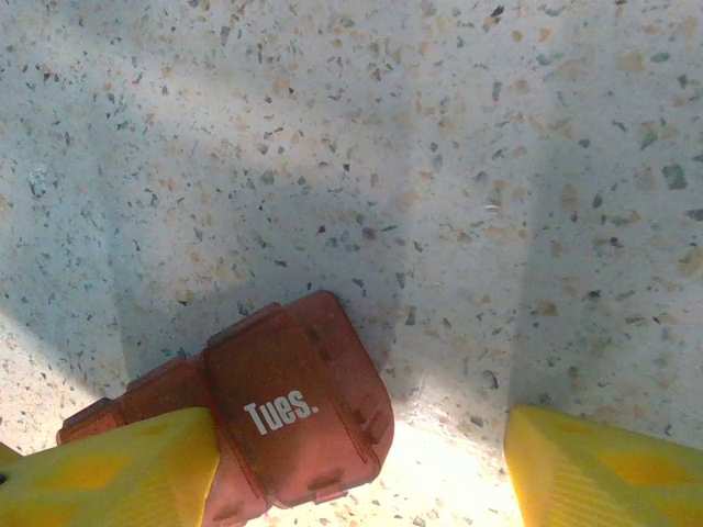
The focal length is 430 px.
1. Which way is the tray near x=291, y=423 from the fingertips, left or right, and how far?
Maybe 0.5 inches left.
